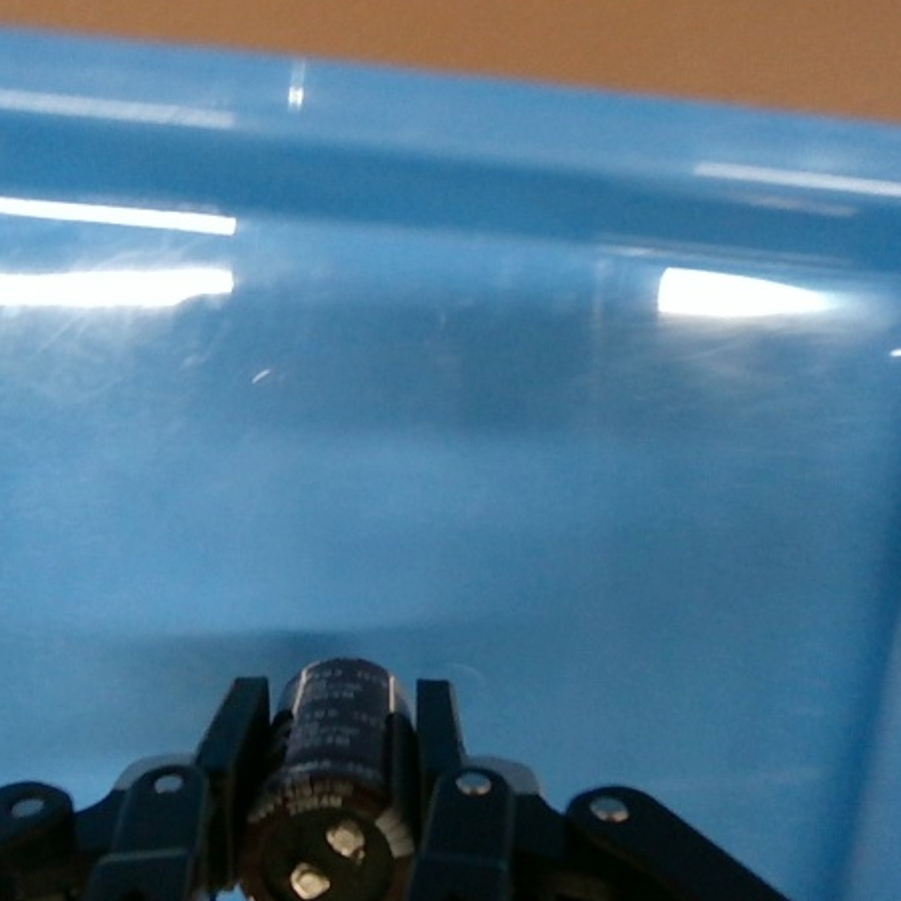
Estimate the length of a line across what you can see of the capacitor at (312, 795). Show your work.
Physical size ≈ 2.5 cm
Endpoints: (254, 795), (412, 795)
Apparent size = 412 - 254 = 158 px
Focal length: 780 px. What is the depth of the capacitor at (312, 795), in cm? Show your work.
Distance from the camera = focal length · physical size / apparent size = 780 · 2.5 / 158 = 12.3 cm
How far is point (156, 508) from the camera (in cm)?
17.5
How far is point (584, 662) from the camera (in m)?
0.191
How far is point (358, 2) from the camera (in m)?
0.160
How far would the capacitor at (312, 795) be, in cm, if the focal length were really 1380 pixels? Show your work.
Distance from the camera = focal length · physical size / apparent size = 1380 · 2.5 / 158 = 21.8 cm
